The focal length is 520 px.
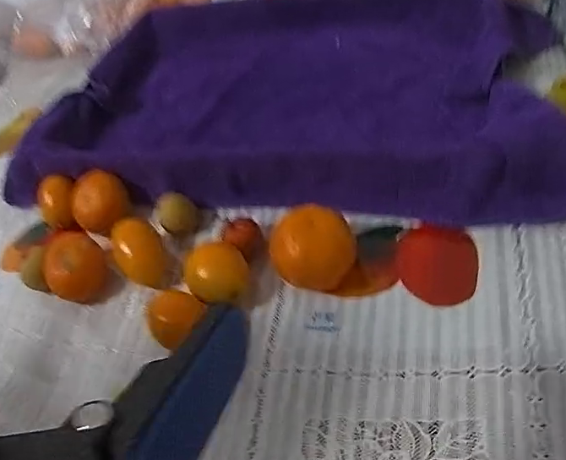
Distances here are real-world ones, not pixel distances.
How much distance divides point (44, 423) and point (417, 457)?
0.194 meters

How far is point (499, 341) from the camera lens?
21.7cm

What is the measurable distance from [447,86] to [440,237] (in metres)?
0.125

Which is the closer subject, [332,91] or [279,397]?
[279,397]

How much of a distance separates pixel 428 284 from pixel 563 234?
7.7cm

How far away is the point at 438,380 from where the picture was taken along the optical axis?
8.45 inches

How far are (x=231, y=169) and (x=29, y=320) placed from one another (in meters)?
0.165

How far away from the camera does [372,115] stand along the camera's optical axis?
13.07 inches

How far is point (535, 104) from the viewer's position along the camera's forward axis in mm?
251

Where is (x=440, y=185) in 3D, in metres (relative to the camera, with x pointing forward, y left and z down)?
(0.257, -0.081, -0.023)

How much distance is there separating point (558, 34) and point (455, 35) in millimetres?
87

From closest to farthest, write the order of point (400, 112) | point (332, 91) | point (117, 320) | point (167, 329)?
point (167, 329), point (117, 320), point (400, 112), point (332, 91)

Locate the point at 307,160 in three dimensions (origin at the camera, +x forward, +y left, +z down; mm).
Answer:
(279, -13, -37)

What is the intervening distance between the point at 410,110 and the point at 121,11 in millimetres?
331

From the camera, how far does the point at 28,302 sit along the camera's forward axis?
0.312 meters

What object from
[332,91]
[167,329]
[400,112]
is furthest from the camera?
[332,91]

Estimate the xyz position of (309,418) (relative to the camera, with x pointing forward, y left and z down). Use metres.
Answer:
(0.221, -0.008, 0.083)

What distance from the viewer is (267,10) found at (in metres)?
0.428

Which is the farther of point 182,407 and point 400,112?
point 400,112

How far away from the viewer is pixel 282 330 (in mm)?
254

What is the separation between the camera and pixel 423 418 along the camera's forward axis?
206 mm

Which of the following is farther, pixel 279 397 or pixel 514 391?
pixel 279 397

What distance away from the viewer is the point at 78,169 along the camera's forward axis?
0.336 metres
